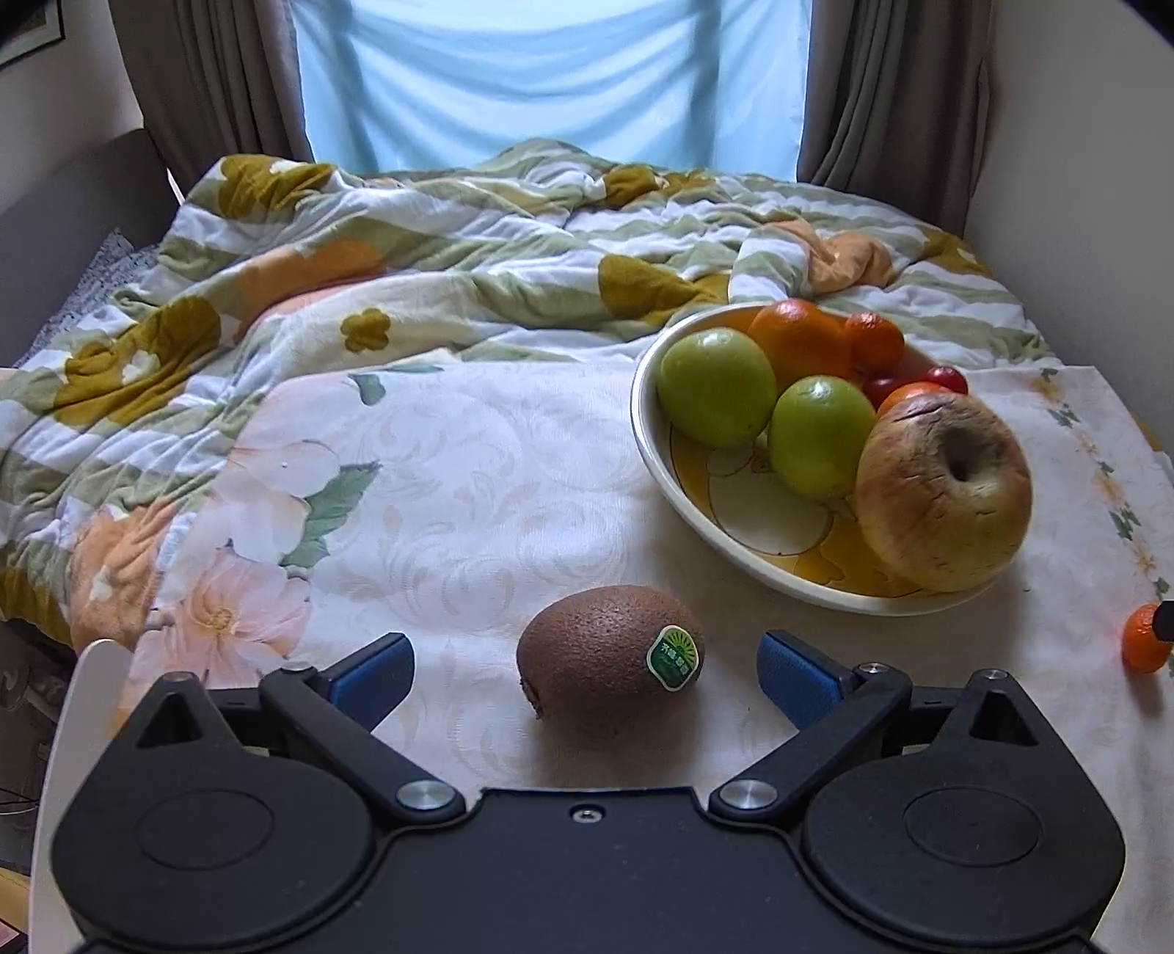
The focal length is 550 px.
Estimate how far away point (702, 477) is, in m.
0.244
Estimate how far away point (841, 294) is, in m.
0.715
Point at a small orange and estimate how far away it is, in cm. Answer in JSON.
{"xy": [874, 339], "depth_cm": 25.4}
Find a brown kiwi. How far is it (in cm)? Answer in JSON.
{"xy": [585, 667], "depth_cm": 15.9}
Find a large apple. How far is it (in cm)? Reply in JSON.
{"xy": [943, 478], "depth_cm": 15.1}
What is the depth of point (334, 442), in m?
0.276
